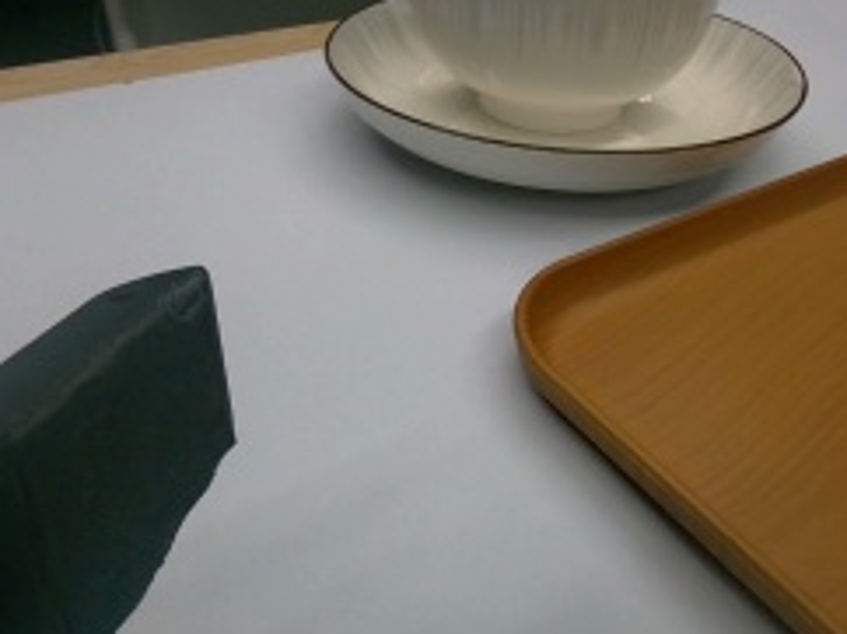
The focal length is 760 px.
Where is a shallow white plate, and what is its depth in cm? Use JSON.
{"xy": [701, 124], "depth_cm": 30.5}
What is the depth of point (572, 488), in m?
0.162
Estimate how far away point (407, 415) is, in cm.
17.7
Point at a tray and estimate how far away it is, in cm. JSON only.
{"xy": [722, 334], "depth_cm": 20.4}
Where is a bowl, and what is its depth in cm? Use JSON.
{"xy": [561, 5], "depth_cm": 22.7}
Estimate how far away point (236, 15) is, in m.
1.572
